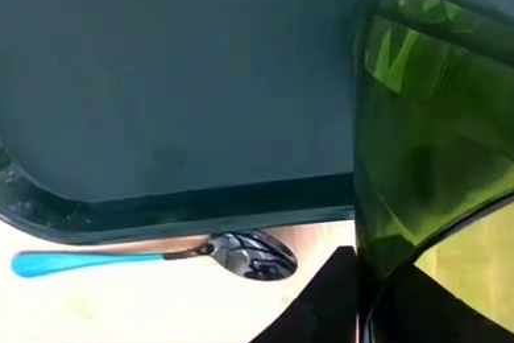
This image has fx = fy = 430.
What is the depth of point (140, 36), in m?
0.221
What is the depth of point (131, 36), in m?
0.221
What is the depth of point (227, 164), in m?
0.254
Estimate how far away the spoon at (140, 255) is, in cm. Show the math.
Physical size: about 19.1 cm
Edge pixels: (15, 255), (294, 255)
Apparent size = 294 - 15 = 279 px
Distance = focal length * physical size / apparent size = 430 * 19.1 / 279 = 29.4 cm
